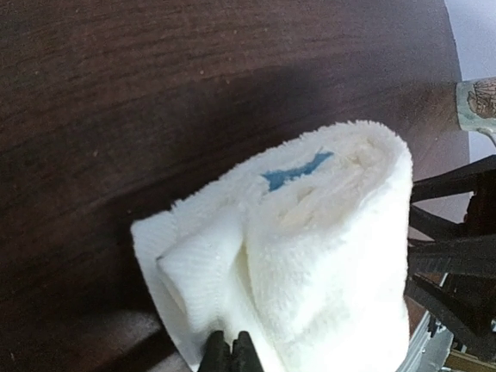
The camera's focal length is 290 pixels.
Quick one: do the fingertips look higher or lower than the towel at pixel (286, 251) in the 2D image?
The fingertips are lower in the 2D image.
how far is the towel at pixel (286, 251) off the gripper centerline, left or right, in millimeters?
Estimate: 14 millimeters right.
